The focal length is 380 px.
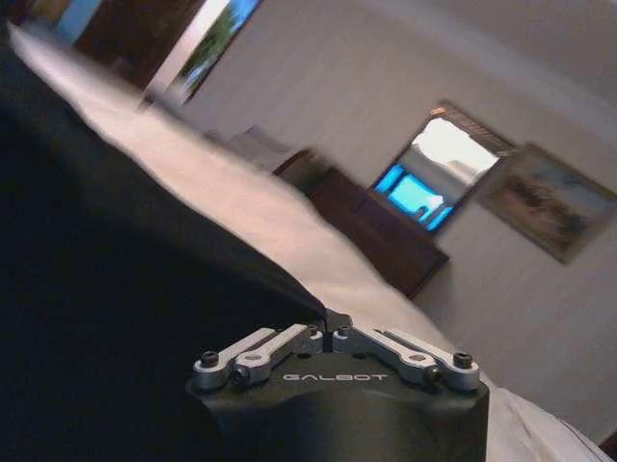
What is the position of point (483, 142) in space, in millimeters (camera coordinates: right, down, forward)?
(1451, -736, 3050)

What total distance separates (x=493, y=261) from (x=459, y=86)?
4.957 ft

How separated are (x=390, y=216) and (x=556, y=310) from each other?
1.413 m

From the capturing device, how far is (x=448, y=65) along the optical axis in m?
3.256

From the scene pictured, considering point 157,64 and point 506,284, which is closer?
point 506,284

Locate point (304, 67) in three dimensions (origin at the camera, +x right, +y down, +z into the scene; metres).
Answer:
(-0.006, -1.658, 3.761)

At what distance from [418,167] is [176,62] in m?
3.381

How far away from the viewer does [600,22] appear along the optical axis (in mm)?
2245

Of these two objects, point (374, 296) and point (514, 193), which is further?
point (514, 193)

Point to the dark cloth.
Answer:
(96, 318)

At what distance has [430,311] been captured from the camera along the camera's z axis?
10.152 ft

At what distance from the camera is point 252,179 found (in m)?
1.158

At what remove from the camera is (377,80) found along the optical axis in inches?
136.87

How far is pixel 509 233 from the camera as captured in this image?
294.6cm

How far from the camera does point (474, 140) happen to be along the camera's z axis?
121.16 inches

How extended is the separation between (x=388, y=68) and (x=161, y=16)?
2.676 metres

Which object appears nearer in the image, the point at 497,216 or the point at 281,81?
the point at 497,216

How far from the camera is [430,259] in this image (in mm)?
2680
